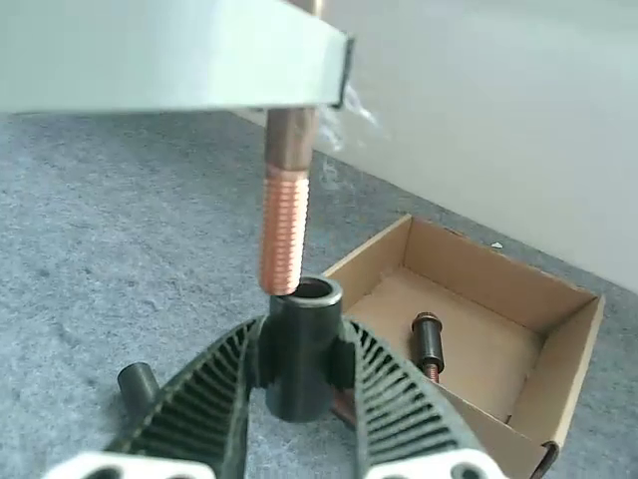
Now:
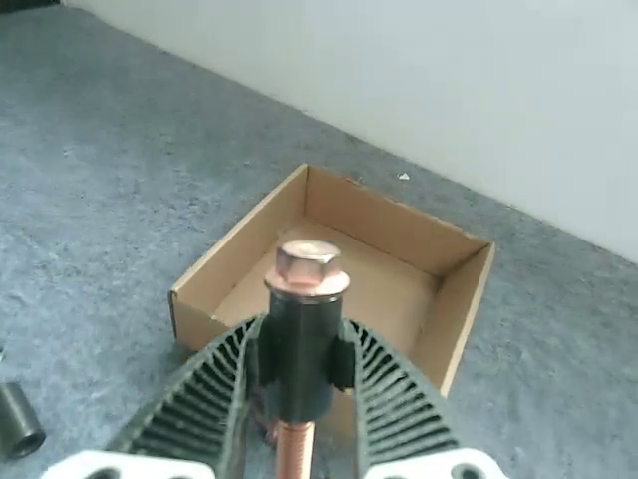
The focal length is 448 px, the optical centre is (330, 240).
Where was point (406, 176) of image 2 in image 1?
[498, 244]
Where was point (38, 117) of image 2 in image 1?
[174, 173]
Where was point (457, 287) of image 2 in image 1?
[565, 339]
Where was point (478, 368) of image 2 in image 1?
[592, 426]
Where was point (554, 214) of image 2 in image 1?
out of view
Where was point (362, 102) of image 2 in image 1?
[456, 177]
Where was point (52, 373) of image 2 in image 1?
[175, 367]
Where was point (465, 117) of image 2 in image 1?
[560, 190]
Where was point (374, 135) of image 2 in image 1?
[466, 207]
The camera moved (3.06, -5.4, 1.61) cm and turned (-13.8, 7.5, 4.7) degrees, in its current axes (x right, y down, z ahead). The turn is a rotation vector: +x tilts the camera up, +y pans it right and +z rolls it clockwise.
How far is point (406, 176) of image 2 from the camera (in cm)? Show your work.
Same point in image 1: (498, 244)
Lens distortion: small
Without the rotation = (498, 244) rotated by (13.8, -7.5, -4.7) degrees = (433, 125)
Shift in y = 125 - 176 = -51 px
Pixels from centre = 125 - 240 = -115 px
Depth = (focal length * move down - pixels from centre * move ahead) / shift = (448 * (-5.4) - (-115) * 1.61) / (-51) = (-2419.2 - (-185.15)) / (-51) = -2234.05 / (-51) = 43.8 cm
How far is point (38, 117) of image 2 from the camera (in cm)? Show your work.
Same point in image 1: (174, 173)
Lens distortion: small
Without the rotation = (174, 173) rotated by (13.8, -7.5, -4.7) degrees = (80, 66)
Shift in y = 66 - 117 = -51 px
Pixels from centre = 66 - 240 = -174 px
Depth = (focal length * move down - pixels from centre * move ahead) / shift = (448 * (-5.4) - (-174) * 1.61) / (-51) = (-2419.2 - (-280.14)) / (-51) = -2139.06 / (-51) = 41.9 cm
